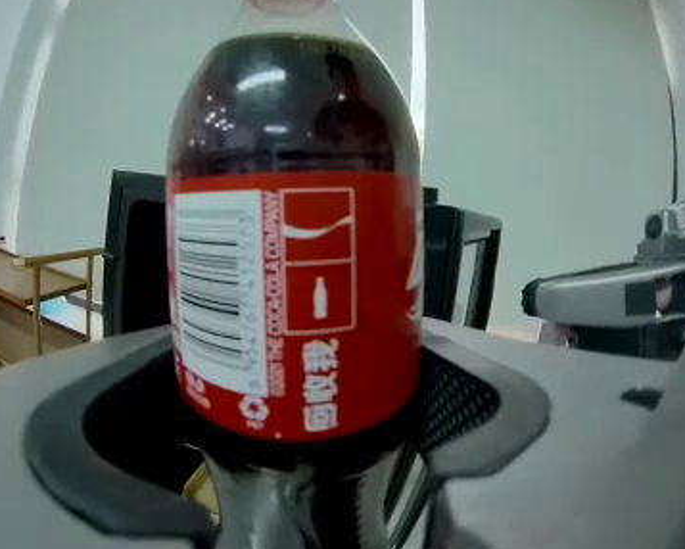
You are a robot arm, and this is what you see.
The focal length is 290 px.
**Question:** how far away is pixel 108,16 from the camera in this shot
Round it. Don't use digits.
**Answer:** Seventy-one centimetres

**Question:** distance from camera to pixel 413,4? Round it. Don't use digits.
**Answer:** Eighty-seven centimetres

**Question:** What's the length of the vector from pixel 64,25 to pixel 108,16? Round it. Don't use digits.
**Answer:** Thirty-one centimetres

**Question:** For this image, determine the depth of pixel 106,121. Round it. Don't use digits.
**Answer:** Eighty-six centimetres

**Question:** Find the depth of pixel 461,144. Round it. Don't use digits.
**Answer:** One hundred three centimetres

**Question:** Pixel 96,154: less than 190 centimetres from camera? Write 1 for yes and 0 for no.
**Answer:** 1

